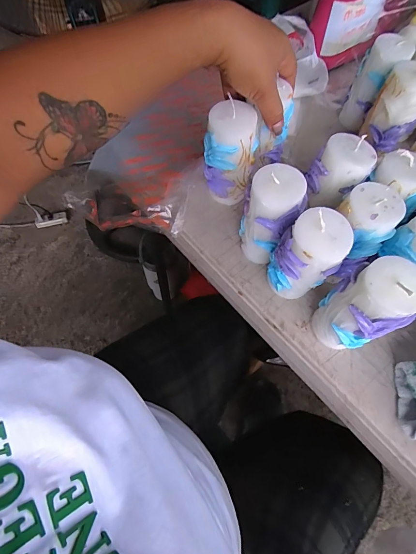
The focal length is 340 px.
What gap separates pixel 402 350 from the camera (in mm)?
332

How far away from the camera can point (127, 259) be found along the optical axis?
122.8 centimetres

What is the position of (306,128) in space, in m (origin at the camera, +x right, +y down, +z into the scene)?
(0.141, -0.211, 0.479)

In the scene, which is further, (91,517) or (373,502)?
(373,502)

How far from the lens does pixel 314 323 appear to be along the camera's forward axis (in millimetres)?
339

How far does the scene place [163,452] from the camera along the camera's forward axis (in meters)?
0.229

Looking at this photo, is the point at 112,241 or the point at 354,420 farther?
the point at 112,241

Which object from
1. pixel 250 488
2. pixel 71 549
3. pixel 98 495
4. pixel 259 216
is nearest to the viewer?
pixel 71 549

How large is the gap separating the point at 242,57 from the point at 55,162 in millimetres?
175

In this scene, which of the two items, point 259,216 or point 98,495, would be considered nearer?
point 98,495

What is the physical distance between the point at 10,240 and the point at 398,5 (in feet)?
4.241

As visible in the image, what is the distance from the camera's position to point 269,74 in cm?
28.4

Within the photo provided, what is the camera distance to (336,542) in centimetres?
38.5

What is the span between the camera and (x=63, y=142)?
0.875 ft

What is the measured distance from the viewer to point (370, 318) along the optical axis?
0.828 feet

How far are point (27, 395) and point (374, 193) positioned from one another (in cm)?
28.7

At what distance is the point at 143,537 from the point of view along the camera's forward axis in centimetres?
17.8

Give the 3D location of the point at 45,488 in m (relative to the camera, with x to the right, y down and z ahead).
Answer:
(-0.081, 0.105, 0.166)

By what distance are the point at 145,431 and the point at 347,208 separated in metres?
0.234

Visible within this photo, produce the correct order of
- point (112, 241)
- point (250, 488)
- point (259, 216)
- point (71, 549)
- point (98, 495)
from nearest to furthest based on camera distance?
point (71, 549)
point (98, 495)
point (259, 216)
point (250, 488)
point (112, 241)

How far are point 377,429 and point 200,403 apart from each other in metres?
0.230

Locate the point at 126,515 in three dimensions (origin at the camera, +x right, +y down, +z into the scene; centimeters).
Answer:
(-4.5, 13.1, 18.4)

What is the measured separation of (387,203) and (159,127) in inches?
12.39
